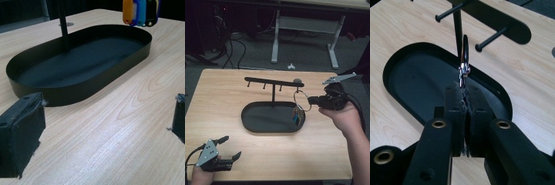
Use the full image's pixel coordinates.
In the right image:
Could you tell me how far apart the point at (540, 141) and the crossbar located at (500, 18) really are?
The actual distance between the point at (540, 141) and the crossbar located at (500, 18) is close to 22.8 cm.
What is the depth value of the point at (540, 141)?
The point at (540, 141) lies at roughly 30.3 cm from the camera.
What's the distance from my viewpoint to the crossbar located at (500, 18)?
By my estimate, the crossbar located at (500, 18) is 17.1 cm from the camera.
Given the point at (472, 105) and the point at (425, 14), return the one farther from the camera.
Measured from the camera, the farther of the point at (472, 105) and the point at (425, 14) is the point at (425, 14).
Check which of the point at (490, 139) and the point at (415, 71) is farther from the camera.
Between the point at (490, 139) and the point at (415, 71), the greater distance from the camera belongs to the point at (415, 71).
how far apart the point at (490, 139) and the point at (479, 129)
As the crow flies, the point at (490, 139) to the point at (479, 129) is 0.8 cm.
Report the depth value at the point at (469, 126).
The point at (469, 126) sits 8.2 cm from the camera.
